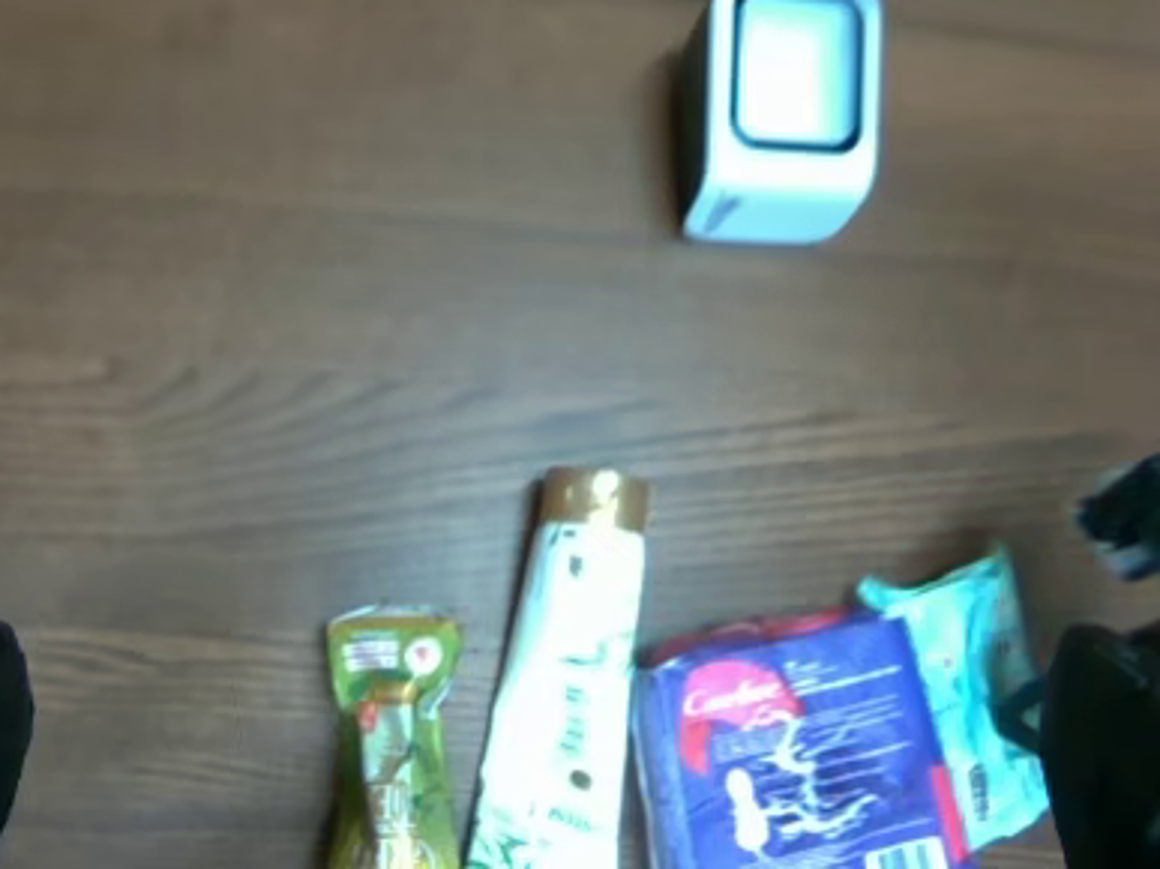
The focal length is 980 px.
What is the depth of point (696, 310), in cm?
52.0
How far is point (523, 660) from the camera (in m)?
0.422
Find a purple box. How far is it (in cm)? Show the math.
Location: (795, 774)
Edge pixels: (638, 767), (936, 737)
Size in pixels = sqrt((936 - 638)**2 + (767 - 737)**2) = 300 px
True size ~ 12.8 cm
Distance = focal length * true size / size in pixels = 980 * 12.8 / 300 = 41.8 cm
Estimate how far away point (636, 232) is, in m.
0.528
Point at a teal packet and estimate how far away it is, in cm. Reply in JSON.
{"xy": [960, 615], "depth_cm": 46.6}
